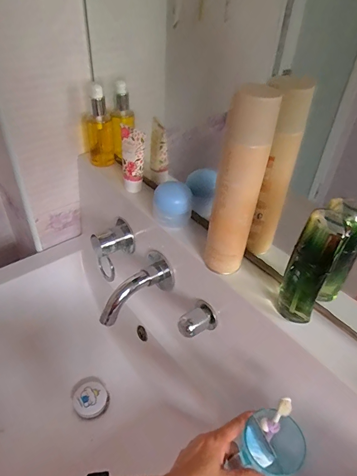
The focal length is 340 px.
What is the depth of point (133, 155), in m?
0.54
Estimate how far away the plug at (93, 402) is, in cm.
64.1
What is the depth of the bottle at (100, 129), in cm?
61.5
